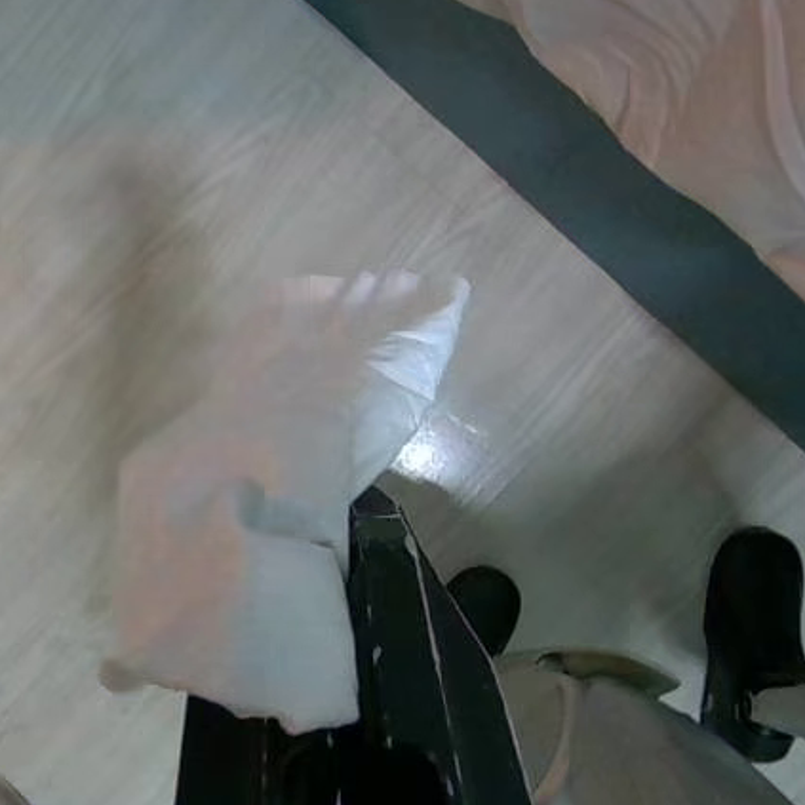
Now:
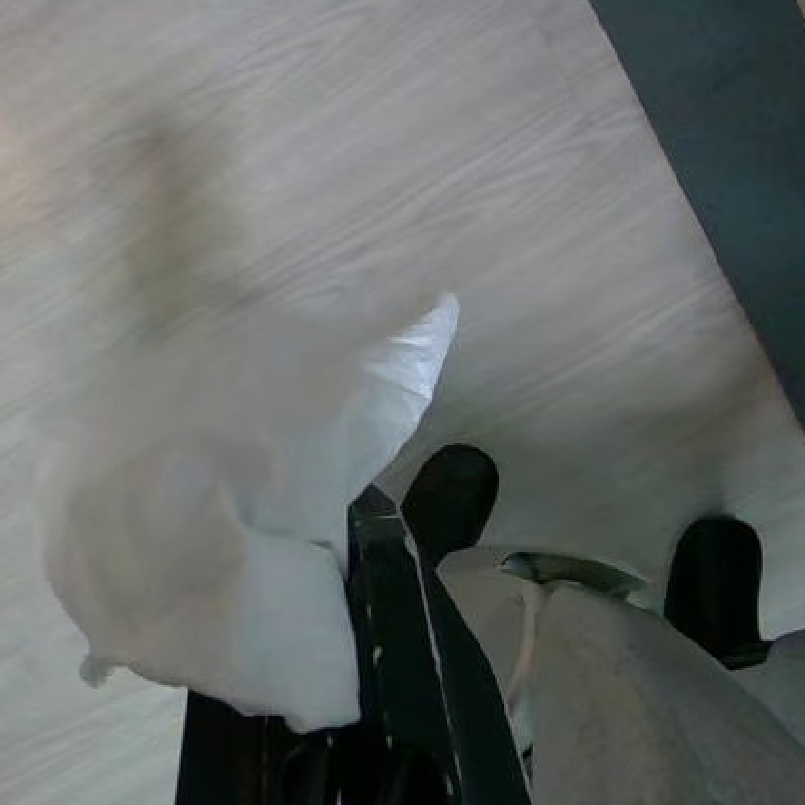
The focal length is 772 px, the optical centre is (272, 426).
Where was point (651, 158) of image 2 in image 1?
[530, 224]
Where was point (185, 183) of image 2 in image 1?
[116, 391]
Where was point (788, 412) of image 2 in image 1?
[748, 407]
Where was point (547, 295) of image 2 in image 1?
[479, 379]
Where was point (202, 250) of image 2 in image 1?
[151, 445]
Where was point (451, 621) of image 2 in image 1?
on the gripper
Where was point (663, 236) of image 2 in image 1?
[567, 289]
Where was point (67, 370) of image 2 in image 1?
[67, 592]
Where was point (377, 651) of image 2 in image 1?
on the gripper
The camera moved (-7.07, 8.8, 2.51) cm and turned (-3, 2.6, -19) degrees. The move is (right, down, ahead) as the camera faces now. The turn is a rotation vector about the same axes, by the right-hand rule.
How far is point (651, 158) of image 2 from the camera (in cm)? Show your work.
In image 1: (530, 224)
Lens distortion: small
Corrected for the turn = (530, 224) rotated by (3, -2.6, 19) degrees = (553, 274)
Shift in y = 274 − 158 = 116 px
Pixels from centre = 274 − 426 = -152 px
Depth = (focal length × move down − pixels from centre × move ahead) / shift = (772 × 8.8 − (-152) × 2.51) / 116 = (6793.6 − (-381.52)) / 116 = 7175.12 / 116 = 61.9 cm
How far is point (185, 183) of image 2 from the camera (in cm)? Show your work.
In image 1: (116, 391)
Lens distortion: small
Corrected for the turn = (116, 391) rotated by (3, -2.6, 19) degrees = (106, 295)
Shift in y = 295 − 183 = 112 px
Pixels from centre = 295 − 426 = -131 px
Depth = (focal length × move down − pixels from centre × move ahead) / shift = (772 × 8.8 − (-131) × 2.51) / 112 = (6793.6 − (-328.81)) / 112 = 7122.41 / 112 = 63.6 cm
